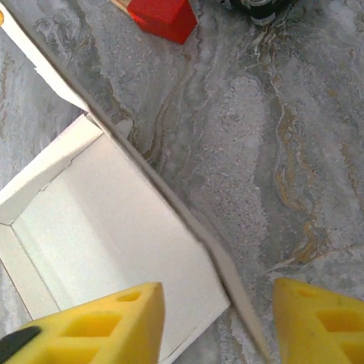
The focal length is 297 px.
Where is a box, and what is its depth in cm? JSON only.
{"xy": [124, 227], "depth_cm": 25.0}
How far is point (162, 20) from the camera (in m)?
0.27
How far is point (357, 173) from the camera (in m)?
0.21
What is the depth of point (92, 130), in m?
0.27
